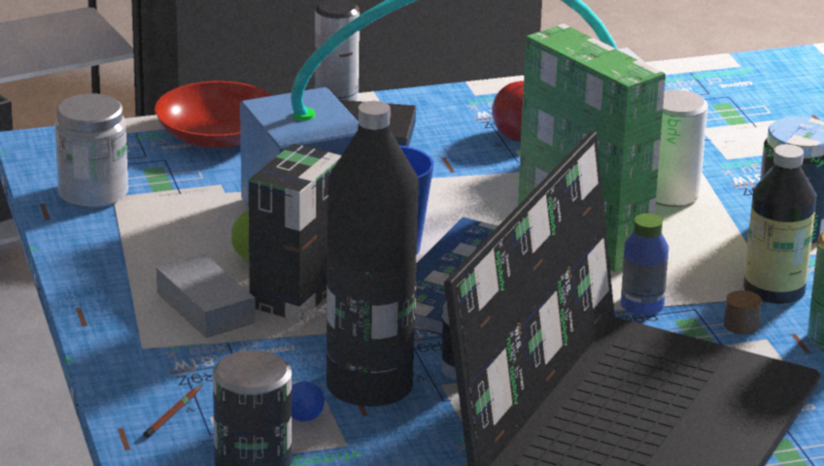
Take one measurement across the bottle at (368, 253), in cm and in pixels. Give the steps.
Real size ≈ 8.6 cm
Opposite edges: (328, 253), (416, 254)
Apparent size = √((416 - 328)² + (254 - 253)²) = 88 px
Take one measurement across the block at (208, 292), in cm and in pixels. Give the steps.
Real size ≈ 6.9 cm
Opposite edges: (184, 318), (226, 273)
Apparent size = √((226 - 184)² + (318 - 273)²) = 62 px
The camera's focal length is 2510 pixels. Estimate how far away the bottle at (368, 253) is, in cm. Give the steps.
Depth = focal length × real size / apparent size = 2510 × 8.6 / 88 = 245.3 cm
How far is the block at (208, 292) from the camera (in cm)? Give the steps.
Depth = focal length × real size / apparent size = 2510 × 6.9 / 62 = 279.3 cm
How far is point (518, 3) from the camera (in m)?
4.09
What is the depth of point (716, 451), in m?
2.43
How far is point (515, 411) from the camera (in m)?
2.44
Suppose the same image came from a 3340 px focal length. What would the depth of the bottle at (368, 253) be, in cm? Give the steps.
Depth = focal length × real size / apparent size = 3340 × 8.6 / 88 = 326.4 cm
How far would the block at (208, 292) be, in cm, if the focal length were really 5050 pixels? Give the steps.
Depth = focal length × real size / apparent size = 5050 × 6.9 / 62 = 562.0 cm
